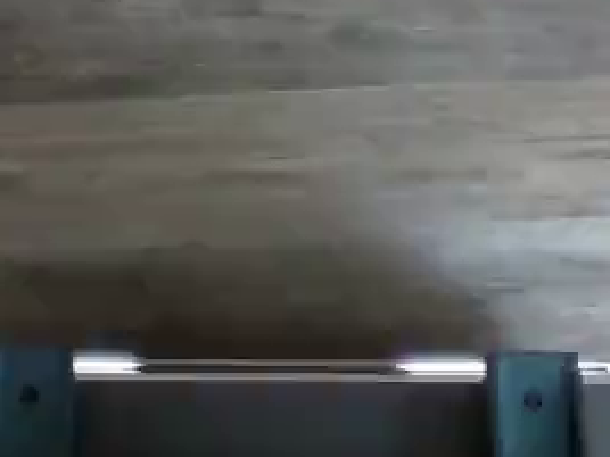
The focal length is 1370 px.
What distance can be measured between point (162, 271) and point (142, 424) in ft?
1.092

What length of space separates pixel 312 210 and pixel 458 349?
0.469ft

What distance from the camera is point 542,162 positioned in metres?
0.999

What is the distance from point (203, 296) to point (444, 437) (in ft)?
1.159

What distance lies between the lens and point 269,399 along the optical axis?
66.0cm

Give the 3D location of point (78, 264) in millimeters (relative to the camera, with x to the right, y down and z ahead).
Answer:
(-163, 27, 979)

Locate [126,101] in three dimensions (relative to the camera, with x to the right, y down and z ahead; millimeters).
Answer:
(-128, -92, 978)

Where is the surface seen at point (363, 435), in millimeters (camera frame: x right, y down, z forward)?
(27, 98, 662)

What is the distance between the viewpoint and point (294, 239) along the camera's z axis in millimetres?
988

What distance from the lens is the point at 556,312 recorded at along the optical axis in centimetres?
100.3

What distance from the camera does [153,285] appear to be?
3.225ft

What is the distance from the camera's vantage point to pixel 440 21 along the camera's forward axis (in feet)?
3.251

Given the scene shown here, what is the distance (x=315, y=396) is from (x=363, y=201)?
0.346 meters

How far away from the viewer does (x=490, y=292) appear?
999 mm

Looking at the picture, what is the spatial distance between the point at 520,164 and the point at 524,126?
28 mm

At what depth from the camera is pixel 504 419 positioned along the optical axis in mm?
642

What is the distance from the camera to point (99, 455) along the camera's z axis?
0.656 metres

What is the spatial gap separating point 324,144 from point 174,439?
375 millimetres
